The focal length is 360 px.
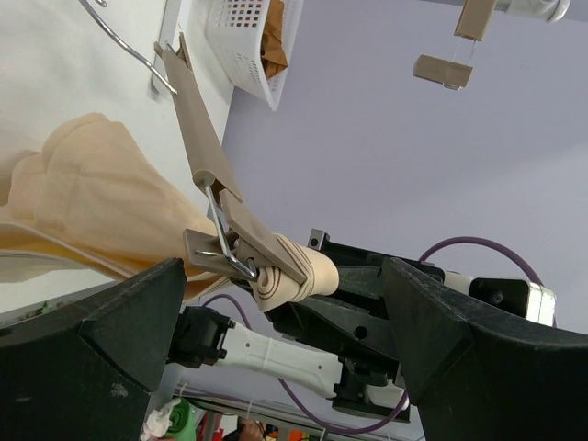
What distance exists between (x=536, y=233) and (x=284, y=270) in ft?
2.729

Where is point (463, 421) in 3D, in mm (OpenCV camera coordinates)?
(38, 44, 80)

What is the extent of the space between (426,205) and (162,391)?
0.716m

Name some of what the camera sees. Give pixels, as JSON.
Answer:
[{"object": "tan wooden hanger", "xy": [197, 129]}]

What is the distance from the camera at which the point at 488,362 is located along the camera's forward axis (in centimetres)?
6.9

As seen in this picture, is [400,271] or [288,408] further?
[288,408]

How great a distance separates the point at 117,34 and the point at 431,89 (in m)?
0.666

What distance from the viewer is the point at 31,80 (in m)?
0.295

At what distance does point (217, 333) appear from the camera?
54.0 cm

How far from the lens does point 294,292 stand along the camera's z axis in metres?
0.168

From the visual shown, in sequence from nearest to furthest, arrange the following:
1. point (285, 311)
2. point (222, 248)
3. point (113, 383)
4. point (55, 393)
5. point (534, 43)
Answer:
point (55, 393) < point (113, 383) < point (222, 248) < point (285, 311) < point (534, 43)

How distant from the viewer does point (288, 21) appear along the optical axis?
804 mm

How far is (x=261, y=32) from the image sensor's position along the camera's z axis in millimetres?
550

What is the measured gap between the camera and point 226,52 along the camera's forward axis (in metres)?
0.618

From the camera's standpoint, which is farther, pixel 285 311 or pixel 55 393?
pixel 285 311

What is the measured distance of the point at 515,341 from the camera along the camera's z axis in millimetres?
62

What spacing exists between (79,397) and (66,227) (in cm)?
12.7

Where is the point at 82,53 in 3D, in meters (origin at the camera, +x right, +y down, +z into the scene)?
(-0.206, -0.165, 0.342)
